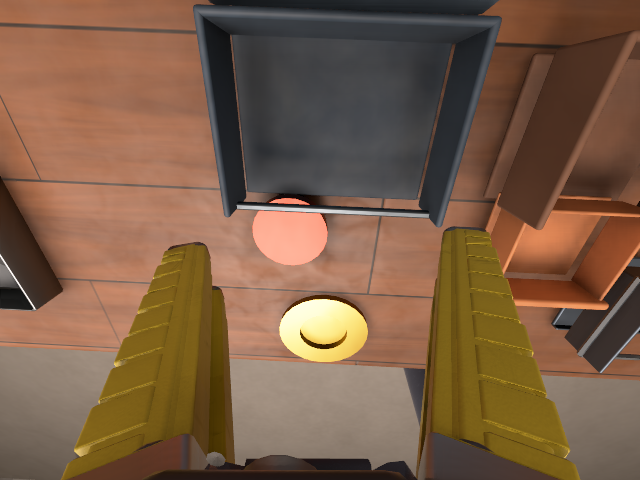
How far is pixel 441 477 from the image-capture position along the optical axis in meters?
0.044

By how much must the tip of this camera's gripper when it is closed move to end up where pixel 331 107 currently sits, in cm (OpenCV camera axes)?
(0.7, -12.1, 5.9)

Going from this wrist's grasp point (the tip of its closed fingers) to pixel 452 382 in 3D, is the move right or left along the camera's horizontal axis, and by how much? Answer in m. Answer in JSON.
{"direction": "right", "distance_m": 0.029}

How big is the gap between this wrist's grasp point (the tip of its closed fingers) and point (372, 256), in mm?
143

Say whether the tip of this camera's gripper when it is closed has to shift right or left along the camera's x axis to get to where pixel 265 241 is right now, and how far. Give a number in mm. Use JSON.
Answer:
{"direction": "left", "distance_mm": 55}

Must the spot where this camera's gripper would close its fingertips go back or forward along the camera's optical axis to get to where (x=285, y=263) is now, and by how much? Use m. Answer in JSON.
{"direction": "forward", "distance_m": 0.116}

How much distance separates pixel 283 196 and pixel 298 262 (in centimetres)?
6.9

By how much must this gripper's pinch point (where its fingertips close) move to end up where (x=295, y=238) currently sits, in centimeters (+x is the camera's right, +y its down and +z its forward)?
(-2.6, -1.7, 10.2)

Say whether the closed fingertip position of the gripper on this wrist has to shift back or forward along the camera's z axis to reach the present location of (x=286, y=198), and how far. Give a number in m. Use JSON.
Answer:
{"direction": "forward", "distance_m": 0.083}

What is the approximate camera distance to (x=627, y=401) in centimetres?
175.3

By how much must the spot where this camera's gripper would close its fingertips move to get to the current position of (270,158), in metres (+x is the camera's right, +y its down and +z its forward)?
(-0.046, -0.087, 0.079)

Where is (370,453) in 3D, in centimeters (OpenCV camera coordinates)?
(43.6, 184.1, 221.2)

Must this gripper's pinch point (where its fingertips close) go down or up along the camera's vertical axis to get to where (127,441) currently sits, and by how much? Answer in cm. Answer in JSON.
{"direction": "down", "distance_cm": 2.7}

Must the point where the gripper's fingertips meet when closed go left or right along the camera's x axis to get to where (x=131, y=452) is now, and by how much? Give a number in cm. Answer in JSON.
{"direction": "left", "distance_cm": 4.1}

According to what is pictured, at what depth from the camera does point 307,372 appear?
171.8cm

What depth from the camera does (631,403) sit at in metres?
1.762

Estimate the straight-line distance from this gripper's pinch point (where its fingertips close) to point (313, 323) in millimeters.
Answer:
204

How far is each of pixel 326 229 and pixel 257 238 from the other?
6.8cm

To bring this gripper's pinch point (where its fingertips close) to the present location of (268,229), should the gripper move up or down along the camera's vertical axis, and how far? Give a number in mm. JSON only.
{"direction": "up", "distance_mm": 26}

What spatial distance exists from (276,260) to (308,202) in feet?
0.230
